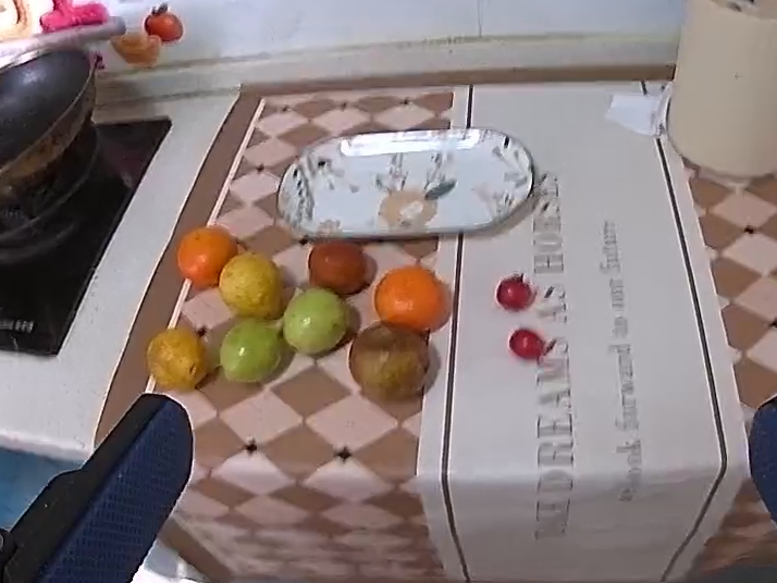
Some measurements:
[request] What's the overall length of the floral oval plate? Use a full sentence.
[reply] Tip to tip, the floral oval plate measures about 11.1 inches.
